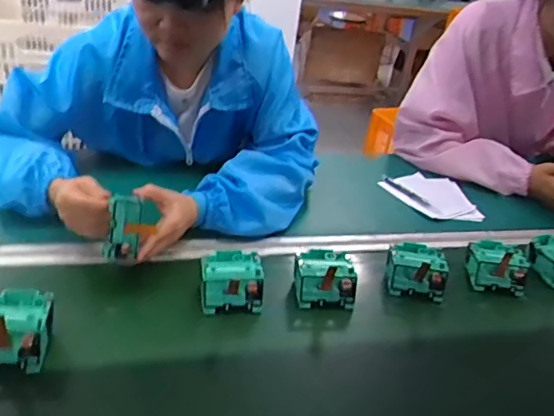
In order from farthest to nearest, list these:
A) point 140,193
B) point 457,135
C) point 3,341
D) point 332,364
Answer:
point 457,135 → point 140,193 → point 332,364 → point 3,341

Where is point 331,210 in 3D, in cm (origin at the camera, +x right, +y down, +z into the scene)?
(8.8, 0.5, 87.7)

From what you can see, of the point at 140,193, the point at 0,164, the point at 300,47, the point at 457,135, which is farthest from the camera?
the point at 300,47

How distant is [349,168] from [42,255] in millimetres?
489

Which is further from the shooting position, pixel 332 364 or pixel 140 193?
pixel 140 193

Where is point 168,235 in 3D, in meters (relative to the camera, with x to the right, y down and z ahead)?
(-0.135, 0.034, 0.675)

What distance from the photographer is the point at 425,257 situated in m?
0.721

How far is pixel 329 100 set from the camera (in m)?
2.896

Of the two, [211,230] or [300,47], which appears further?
[300,47]

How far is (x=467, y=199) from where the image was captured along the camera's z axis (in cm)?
92.9

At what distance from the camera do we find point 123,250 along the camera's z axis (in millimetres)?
652

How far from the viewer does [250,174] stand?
790 mm

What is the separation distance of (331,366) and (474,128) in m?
0.622

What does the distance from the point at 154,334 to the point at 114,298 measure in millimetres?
75

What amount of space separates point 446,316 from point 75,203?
0.483 metres

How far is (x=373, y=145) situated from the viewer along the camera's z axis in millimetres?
2307

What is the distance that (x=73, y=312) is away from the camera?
2.007 feet

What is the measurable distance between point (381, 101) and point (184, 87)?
2160 mm

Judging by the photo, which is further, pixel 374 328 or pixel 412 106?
pixel 412 106

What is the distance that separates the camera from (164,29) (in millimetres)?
724

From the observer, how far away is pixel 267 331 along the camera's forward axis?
61.9 cm

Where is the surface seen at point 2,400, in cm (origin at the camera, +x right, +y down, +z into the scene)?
(-26.5, 18.6, 52.3)

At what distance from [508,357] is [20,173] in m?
0.653
